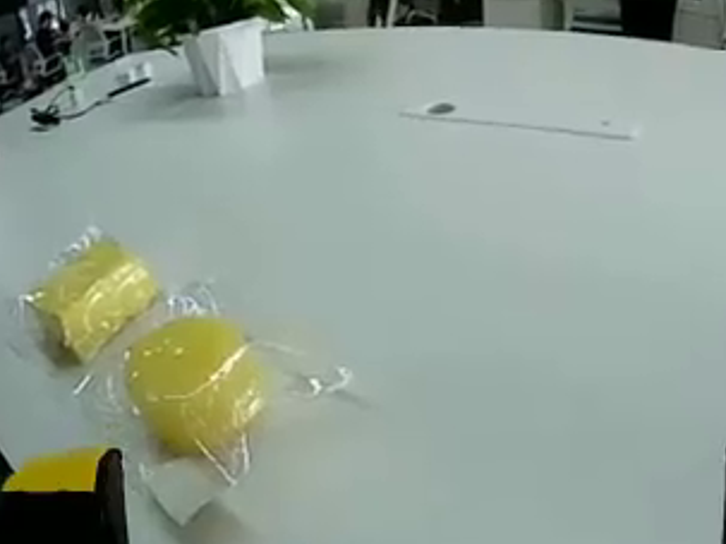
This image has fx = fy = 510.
(1) Which sits further from the lens, the spot at <564, 85> or the spot at <303, 458>?
Solution: spot at <564, 85>
(2) Which sits further from the lens, the spot at <504, 312> or the spot at <681, 140>?
Solution: spot at <681, 140>
(3) Which sits further from the lens, the spot at <585, 13> or the spot at <585, 422>?
Solution: spot at <585, 13>
(4) camera to the spot at <339, 482> distance pls
Use meters. Just the number.
Solution: 0.230
(5) How far is the spot at <585, 422> away from the spot at <504, 312>? Use meters. Just the number.
Solution: 0.095
